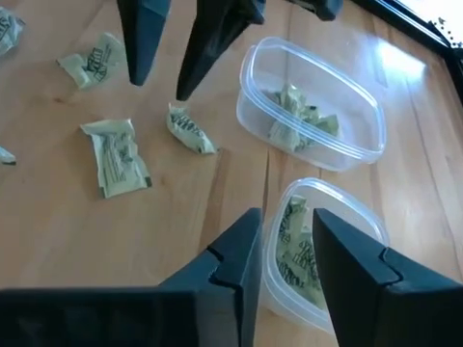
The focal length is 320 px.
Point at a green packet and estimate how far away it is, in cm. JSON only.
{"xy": [123, 176], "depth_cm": 20.6}
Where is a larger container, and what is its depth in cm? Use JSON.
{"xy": [278, 63], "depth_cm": 32.6}
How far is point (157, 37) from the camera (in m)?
0.224
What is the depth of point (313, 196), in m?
0.212
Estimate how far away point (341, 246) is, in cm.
8.1
